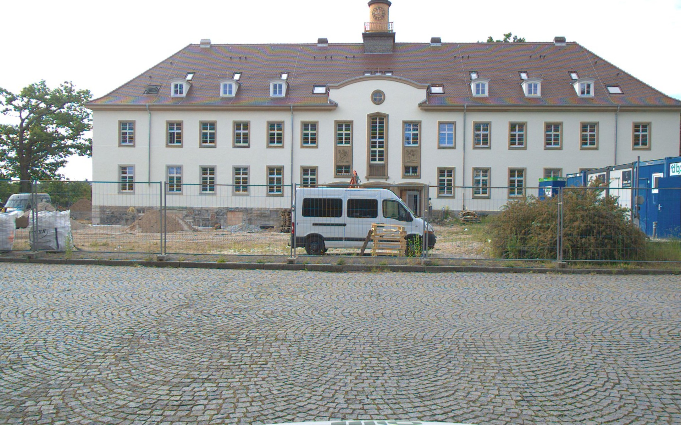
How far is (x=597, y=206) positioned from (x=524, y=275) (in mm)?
4023

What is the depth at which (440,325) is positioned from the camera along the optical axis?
7549 mm

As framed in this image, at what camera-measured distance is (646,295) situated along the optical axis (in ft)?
32.6

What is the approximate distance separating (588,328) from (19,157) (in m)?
82.0

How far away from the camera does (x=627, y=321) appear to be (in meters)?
7.75

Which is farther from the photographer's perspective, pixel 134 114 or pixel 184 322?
pixel 134 114

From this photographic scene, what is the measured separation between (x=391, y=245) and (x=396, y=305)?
11.7 meters

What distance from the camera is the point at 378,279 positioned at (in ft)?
40.2

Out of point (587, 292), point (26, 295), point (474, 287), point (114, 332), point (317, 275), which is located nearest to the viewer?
point (114, 332)

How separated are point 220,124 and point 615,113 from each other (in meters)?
33.5

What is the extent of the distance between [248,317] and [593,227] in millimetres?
11525

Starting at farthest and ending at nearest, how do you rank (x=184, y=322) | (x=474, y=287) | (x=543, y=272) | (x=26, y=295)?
(x=543, y=272)
(x=474, y=287)
(x=26, y=295)
(x=184, y=322)

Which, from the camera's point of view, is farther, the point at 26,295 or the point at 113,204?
the point at 113,204

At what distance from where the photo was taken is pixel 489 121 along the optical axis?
159 feet

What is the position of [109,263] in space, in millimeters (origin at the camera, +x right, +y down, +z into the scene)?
(-6255, 1369, 15131)

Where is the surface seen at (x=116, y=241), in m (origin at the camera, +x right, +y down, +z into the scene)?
(-11.99, 1.62, 29.89)

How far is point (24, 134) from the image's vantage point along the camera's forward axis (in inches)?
2972

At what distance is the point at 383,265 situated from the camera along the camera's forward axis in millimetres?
14730

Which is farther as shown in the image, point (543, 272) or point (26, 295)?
point (543, 272)

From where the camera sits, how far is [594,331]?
7.08 meters

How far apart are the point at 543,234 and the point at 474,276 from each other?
3.87m

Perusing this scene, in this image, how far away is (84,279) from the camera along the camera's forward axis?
1160 cm

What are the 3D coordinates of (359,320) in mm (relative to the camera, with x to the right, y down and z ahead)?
(172, 1420, 7625)
